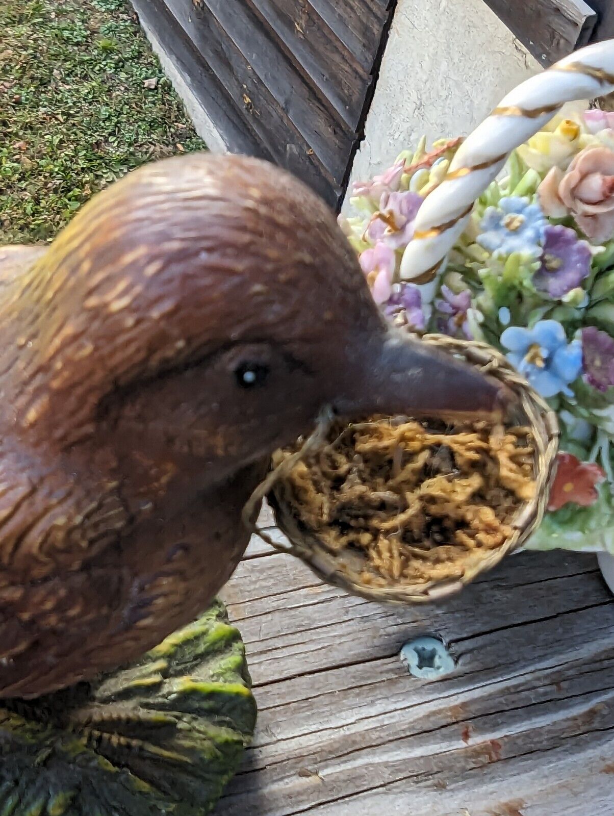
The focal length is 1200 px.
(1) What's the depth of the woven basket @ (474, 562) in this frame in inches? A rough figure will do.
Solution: about 7 inches
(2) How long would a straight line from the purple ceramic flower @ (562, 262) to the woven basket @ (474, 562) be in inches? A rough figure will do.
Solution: about 2 inches
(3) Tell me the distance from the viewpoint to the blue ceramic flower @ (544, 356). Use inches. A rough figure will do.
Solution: about 8 inches
